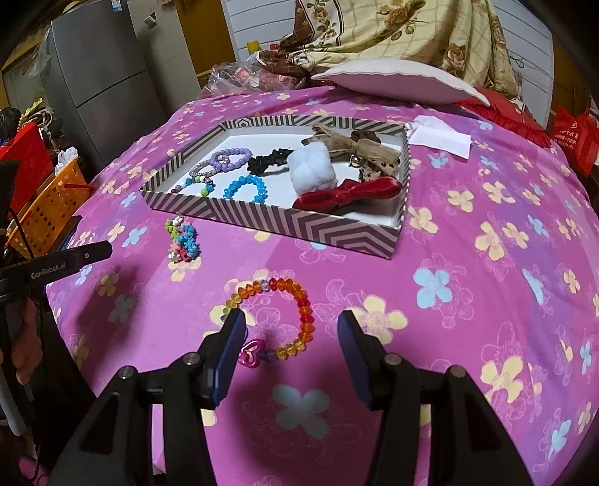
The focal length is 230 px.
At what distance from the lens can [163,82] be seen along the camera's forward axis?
3.806ft

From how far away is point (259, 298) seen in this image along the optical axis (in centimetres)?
17.9

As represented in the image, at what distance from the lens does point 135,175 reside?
38.3cm

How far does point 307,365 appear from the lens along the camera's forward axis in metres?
0.141

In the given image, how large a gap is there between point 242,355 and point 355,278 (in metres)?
0.104

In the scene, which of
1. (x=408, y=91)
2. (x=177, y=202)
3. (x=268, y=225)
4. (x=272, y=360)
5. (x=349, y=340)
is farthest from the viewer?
(x=408, y=91)

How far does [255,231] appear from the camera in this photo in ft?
0.740

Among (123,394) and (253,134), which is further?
(253,134)

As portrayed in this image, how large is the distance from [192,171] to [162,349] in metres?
0.268

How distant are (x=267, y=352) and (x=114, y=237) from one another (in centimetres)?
29.6

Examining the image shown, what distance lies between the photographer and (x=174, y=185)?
321mm

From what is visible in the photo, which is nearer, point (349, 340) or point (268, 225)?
point (349, 340)

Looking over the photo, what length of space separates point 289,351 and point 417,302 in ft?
0.335

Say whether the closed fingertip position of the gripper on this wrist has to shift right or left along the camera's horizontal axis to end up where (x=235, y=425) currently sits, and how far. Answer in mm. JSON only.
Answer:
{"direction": "left", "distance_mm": 37}

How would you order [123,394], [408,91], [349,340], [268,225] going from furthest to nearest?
1. [408,91]
2. [268,225]
3. [349,340]
4. [123,394]

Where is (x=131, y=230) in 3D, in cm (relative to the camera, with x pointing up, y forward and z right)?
(3.7, 27.5, -22.8)

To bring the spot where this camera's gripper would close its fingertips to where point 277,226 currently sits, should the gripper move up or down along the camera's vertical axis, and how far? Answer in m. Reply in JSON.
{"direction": "up", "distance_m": 0.063}

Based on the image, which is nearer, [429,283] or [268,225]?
[429,283]

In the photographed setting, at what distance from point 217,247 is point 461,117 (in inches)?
22.02

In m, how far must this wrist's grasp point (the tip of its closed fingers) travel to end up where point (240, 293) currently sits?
0.064

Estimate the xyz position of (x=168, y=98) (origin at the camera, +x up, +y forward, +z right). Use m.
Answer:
(1.220, 1.287, -0.935)

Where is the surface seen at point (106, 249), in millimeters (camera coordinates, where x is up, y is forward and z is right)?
(6, 178, -185)

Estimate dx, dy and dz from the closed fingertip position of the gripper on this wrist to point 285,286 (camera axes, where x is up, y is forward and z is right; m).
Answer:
(0.013, 0.049, -0.004)

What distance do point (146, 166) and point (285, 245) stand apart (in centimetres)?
38.9

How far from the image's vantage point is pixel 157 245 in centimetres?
24.2

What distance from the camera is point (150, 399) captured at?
63 millimetres

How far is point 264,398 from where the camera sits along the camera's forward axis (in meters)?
0.130
